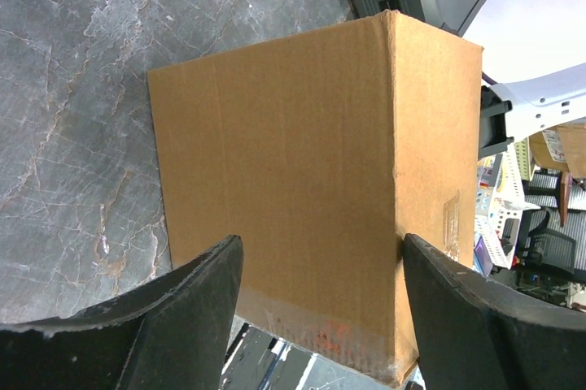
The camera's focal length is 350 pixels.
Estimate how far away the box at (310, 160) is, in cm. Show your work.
Physical size ≈ 15.0 cm
Edges: (303, 346), (316, 31)
Apparent size = √((316 − 303)² + (346 − 31)²) = 315 px
Distance = focal length × physical size / apparent size = 350 × 15.0 / 315 = 16.7 cm
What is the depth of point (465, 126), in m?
0.190
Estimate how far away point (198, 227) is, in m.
0.232
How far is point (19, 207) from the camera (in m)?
0.197
